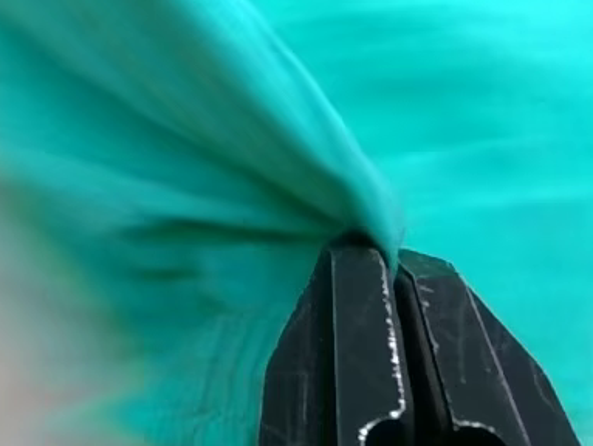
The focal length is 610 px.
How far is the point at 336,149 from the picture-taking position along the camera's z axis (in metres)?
0.085

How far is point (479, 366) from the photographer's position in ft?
0.204

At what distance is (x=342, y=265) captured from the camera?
0.075 meters

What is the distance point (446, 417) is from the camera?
58 mm

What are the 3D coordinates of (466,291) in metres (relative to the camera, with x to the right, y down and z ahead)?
(0.020, 0.008, 0.071)

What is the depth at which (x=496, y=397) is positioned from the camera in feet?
0.194

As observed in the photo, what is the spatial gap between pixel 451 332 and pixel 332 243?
0.067ft

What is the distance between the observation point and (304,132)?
0.087 m

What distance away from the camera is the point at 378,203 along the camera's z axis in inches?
3.28

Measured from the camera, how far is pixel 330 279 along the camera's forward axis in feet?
0.241

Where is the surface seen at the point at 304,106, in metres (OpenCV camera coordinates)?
(0.001, -0.017, 0.088)

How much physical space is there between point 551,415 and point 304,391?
0.080 feet

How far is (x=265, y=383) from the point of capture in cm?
6.2

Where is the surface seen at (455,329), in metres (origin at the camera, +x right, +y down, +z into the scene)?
(0.017, 0.011, 0.066)
